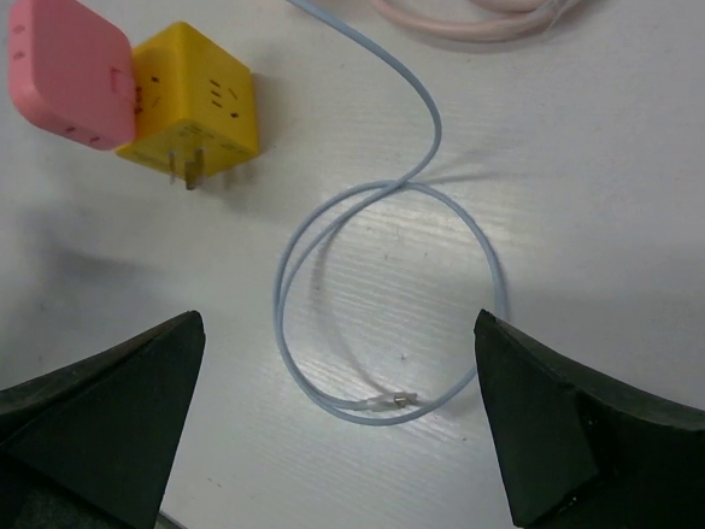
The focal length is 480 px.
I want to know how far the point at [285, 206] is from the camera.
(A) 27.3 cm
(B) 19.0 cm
(A)
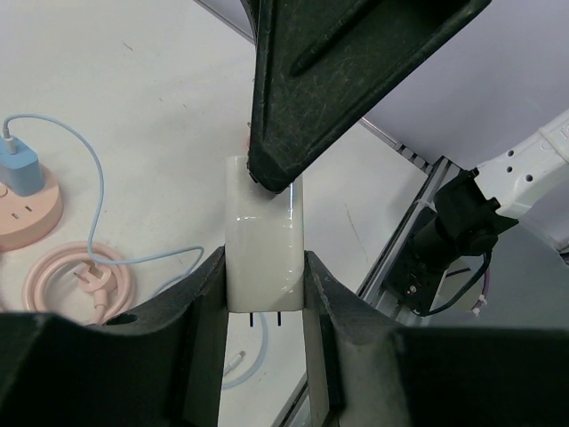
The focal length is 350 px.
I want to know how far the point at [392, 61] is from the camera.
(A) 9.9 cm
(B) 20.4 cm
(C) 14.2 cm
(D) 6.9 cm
(A)
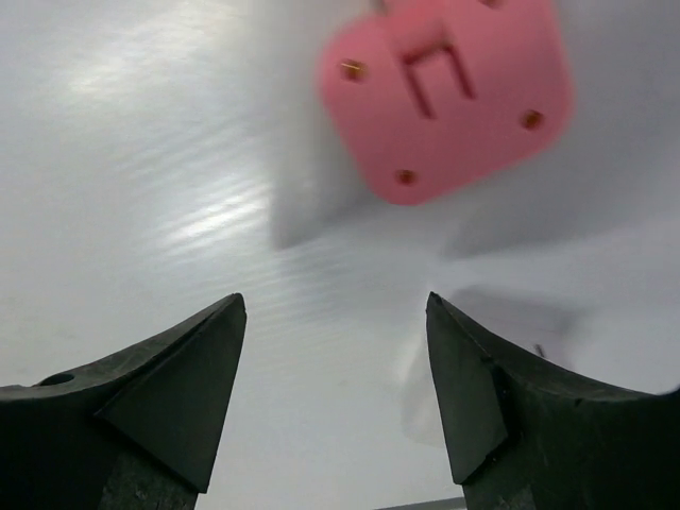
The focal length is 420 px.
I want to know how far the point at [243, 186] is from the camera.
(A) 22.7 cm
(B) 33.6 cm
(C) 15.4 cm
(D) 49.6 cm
(C)
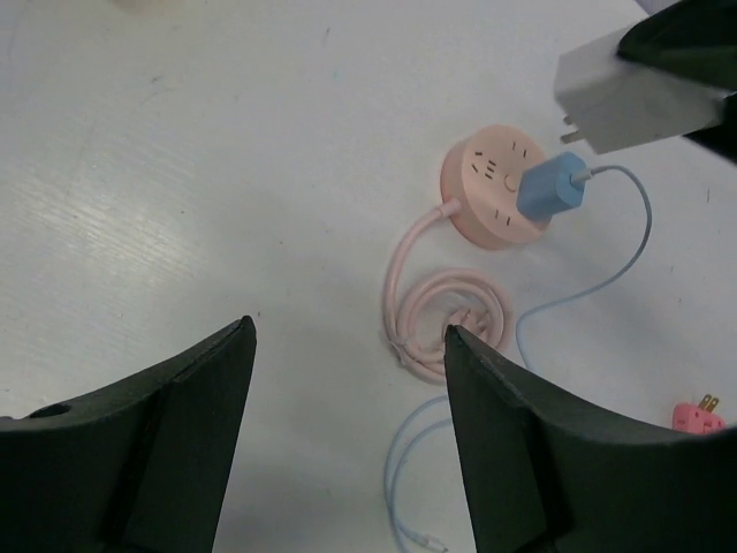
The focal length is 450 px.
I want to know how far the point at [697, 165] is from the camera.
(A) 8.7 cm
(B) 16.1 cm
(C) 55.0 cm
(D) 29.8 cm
(C)
